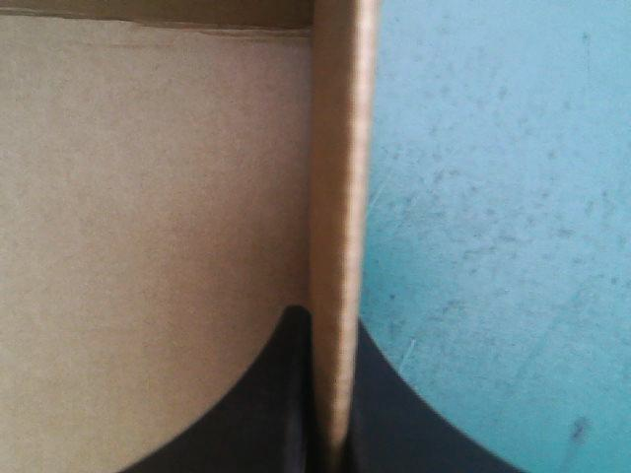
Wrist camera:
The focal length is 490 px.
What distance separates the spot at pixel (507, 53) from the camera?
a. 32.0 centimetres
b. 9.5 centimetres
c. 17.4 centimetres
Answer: c. 17.4 centimetres
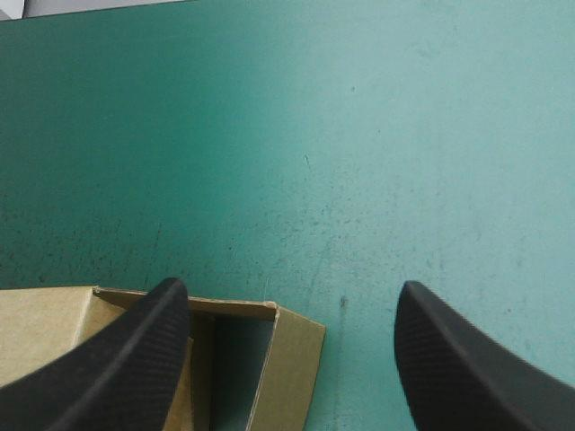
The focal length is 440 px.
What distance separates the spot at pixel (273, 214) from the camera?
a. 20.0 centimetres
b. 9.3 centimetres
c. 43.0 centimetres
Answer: c. 43.0 centimetres
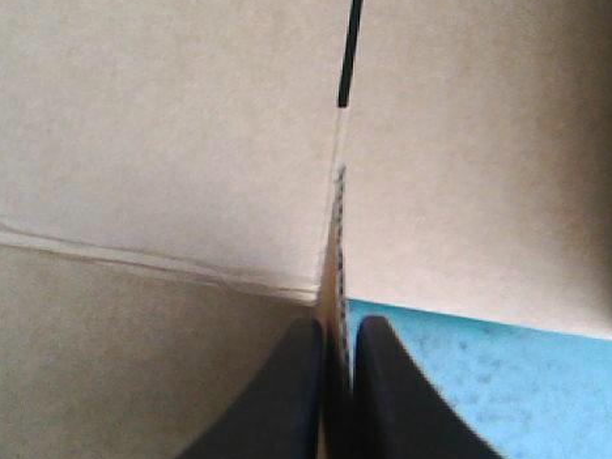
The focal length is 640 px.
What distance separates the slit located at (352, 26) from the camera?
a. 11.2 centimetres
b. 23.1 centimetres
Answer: b. 23.1 centimetres
